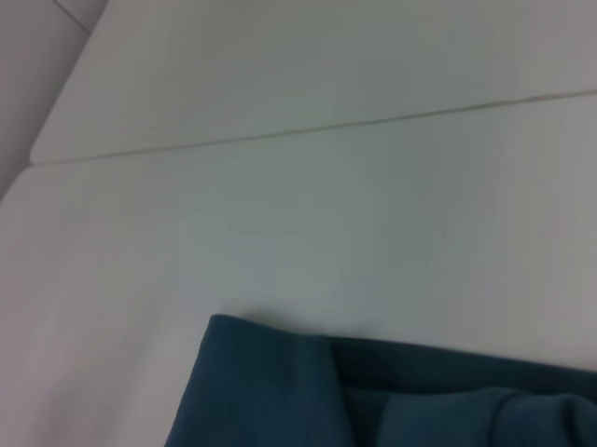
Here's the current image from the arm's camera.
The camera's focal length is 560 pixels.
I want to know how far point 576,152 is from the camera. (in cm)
Around 29.3 centimetres
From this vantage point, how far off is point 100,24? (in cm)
Around 75.2 centimetres
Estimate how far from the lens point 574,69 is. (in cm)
Around 31.8 centimetres
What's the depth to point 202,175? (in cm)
Around 46.6 centimetres
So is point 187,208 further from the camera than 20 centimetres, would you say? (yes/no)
Yes
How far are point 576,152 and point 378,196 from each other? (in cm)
Around 11.2 centimetres
